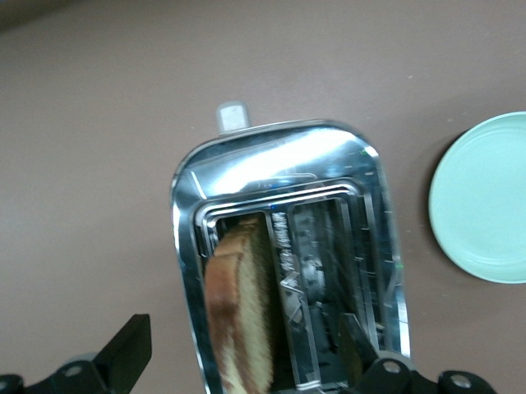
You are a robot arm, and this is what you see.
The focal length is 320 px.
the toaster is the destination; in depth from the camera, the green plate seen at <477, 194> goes closer
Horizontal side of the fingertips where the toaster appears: right
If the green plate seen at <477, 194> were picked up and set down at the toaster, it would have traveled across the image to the left.
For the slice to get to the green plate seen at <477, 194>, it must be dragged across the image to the right.
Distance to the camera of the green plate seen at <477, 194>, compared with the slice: farther.
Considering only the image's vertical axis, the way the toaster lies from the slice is up.
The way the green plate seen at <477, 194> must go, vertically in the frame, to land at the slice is down.
